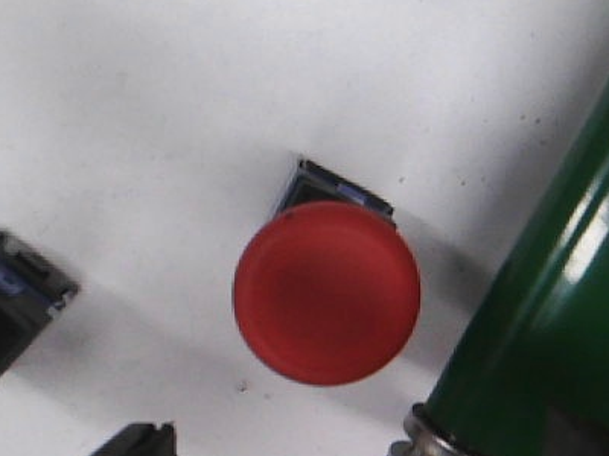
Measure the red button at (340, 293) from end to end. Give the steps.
Real span ≈ 3.8 cm
Opposite edges: (233, 293), (419, 293)
Span in pixels = 419 − 233 = 186 px
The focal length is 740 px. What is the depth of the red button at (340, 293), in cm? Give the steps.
Depth = focal length × real span / span in pixels = 740 × 3.8 / 186 = 15.1 cm
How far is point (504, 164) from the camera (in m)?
0.22
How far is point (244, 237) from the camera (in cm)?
22.2
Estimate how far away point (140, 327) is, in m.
0.23
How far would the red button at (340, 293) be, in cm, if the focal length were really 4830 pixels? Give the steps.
Depth = focal length × real span / span in pixels = 4830 × 3.8 / 186 = 98.7 cm
